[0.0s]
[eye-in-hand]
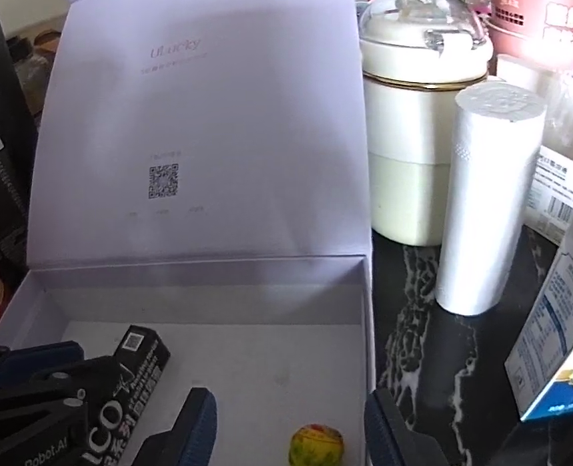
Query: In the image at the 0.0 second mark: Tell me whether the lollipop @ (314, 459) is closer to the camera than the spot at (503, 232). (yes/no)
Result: yes
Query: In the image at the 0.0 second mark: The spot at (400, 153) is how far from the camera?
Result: It's about 8.9 in away.
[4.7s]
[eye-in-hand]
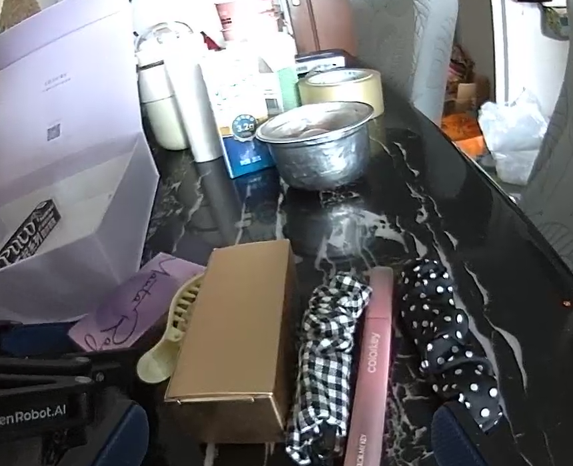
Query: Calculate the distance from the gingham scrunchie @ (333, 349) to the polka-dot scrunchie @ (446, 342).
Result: Straight line: 1.9 in.
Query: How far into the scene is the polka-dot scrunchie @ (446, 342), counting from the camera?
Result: 6.3 in, roughly.
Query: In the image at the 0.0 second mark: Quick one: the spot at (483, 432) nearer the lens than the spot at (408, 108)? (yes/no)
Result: yes
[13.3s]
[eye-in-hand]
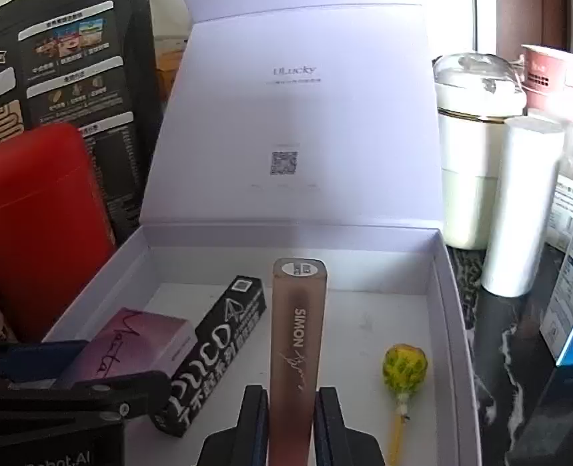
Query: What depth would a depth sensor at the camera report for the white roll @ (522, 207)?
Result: Its depth is about 9.8 in.
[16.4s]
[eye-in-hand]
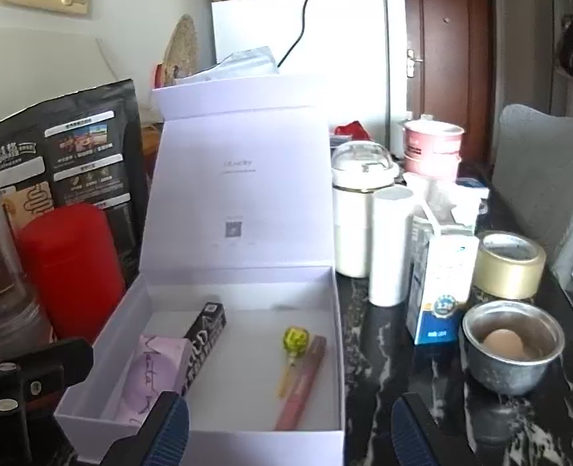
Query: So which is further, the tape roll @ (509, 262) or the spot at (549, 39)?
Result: The spot at (549, 39) is more distant.
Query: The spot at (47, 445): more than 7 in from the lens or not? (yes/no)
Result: yes
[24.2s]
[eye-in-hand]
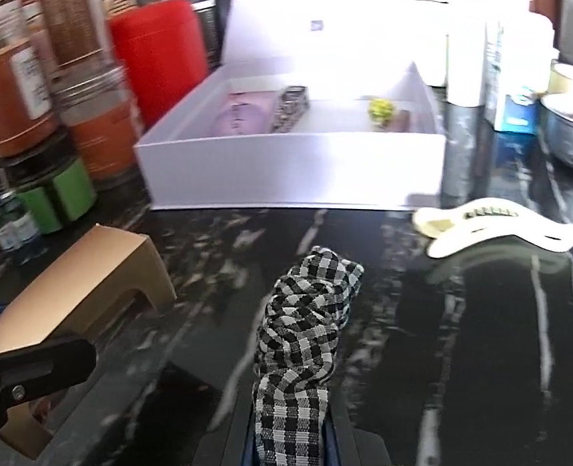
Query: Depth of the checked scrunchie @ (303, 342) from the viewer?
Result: 4.4 in, roughly.
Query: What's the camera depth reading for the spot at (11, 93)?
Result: Close to 10.3 in.
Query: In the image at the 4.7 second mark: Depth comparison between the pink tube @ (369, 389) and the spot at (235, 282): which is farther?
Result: The spot at (235, 282) is further.
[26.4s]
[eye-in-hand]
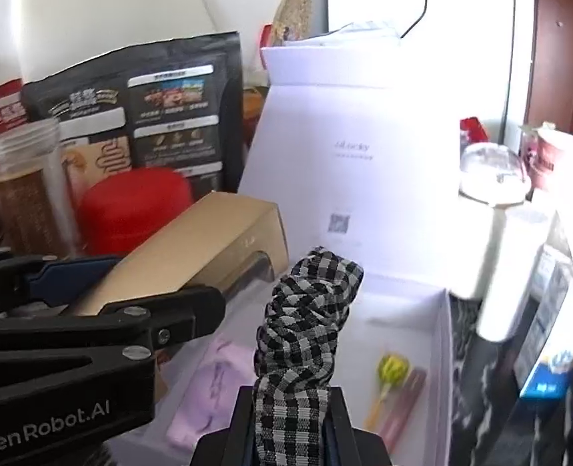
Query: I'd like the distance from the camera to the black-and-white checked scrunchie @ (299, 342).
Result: 4.4 in.
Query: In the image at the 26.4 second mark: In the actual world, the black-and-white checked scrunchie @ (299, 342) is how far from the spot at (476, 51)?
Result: I'd say 38.3 in.
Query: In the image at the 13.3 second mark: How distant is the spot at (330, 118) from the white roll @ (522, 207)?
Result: Close to 6.0 in.
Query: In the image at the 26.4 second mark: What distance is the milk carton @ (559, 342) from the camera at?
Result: I'd estimate 10.5 in.
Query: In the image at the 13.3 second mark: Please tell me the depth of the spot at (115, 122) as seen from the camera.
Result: Maybe 12.2 in.
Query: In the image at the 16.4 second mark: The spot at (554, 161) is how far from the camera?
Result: About 25.8 in from the camera.
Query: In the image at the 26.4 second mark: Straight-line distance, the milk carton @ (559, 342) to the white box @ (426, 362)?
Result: Roughly 4.8 in in a straight line.
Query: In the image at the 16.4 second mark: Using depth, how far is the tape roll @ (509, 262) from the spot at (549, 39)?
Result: Estimated: 117.4 in.
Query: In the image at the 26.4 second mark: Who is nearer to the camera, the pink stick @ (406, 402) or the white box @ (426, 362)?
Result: It's the pink stick.
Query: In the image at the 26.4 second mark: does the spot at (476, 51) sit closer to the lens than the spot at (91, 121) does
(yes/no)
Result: no
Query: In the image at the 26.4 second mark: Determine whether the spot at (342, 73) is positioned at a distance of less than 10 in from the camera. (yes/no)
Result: no
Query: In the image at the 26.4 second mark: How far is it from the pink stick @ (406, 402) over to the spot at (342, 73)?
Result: The distance is about 13.9 in.
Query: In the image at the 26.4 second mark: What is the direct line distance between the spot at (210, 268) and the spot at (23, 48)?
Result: ~16.3 in
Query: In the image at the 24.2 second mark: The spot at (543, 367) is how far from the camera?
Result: The spot at (543, 367) sits about 6.7 in away.
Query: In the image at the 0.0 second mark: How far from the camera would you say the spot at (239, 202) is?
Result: Maybe 8.4 in.
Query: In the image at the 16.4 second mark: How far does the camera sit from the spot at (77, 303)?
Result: 14.3 in, roughly.
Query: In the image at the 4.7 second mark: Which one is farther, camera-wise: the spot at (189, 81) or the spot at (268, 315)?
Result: The spot at (189, 81), I'd say.
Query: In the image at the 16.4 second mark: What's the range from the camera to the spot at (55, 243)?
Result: I'd estimate 13.5 in.
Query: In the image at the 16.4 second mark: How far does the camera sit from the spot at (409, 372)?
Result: 14.2 in, roughly.
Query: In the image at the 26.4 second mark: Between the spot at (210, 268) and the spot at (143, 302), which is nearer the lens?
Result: The spot at (143, 302) is nearer the lens.
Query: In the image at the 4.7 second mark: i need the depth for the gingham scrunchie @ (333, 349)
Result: Close to 6.3 in.
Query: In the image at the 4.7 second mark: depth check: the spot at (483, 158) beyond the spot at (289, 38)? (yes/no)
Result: yes
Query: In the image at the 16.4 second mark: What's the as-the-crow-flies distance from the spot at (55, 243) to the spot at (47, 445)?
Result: That's roughly 7.4 in.
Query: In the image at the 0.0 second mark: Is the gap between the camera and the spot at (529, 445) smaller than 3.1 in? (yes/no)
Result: no
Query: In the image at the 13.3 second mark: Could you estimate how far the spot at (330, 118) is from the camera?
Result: About 11.8 in from the camera.
